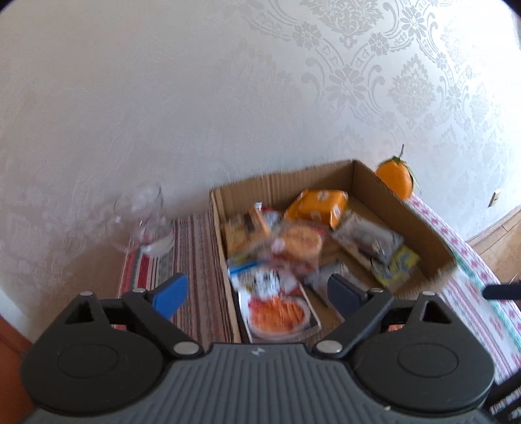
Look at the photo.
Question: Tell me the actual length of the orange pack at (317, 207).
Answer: roughly 82 millimetres

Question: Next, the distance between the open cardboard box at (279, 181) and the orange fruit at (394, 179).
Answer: roughly 207 millimetres

